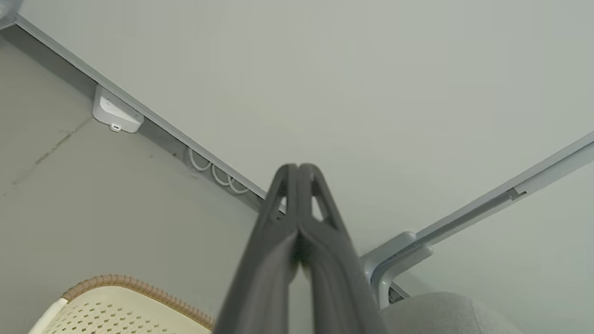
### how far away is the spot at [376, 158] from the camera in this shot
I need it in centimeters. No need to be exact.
76 centimeters

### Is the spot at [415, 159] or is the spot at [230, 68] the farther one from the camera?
the spot at [415, 159]

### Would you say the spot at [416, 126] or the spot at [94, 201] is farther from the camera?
the spot at [416, 126]

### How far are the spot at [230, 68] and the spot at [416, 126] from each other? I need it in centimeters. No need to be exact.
38 centimeters

